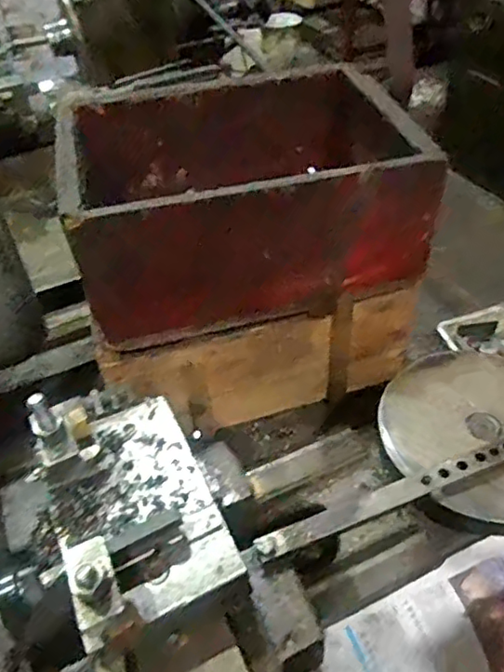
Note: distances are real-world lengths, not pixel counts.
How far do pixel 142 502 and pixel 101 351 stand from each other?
20.2 centimetres

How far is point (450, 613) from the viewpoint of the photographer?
0.53 m

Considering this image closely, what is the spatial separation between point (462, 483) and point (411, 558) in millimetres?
77

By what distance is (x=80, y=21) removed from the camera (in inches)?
43.49

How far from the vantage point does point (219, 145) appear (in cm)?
71.9

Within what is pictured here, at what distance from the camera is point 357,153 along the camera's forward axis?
74.3cm

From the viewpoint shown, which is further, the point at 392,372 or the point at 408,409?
the point at 392,372

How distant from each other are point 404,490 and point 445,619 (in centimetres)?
14.4

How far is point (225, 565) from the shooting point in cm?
40.8

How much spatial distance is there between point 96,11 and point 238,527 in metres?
0.98

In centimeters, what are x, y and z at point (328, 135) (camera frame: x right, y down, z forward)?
(9.5, -24.6, 72.9)

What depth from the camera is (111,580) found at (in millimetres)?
362

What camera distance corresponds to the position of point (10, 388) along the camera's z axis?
826 millimetres

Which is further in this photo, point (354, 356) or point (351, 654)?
point (354, 356)

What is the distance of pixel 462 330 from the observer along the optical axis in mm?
791

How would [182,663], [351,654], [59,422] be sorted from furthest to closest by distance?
[351,654], [59,422], [182,663]

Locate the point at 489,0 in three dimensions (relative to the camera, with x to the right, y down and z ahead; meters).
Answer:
(0.804, -1.133, 2.001)

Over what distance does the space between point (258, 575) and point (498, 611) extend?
0.808 feet

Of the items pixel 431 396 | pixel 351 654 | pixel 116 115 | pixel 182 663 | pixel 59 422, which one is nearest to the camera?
pixel 182 663

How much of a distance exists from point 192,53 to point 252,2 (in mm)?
163

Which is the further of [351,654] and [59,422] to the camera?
[351,654]

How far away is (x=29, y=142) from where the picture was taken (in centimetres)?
111.6

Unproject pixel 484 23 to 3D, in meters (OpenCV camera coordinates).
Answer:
(0.844, -1.129, 2.142)
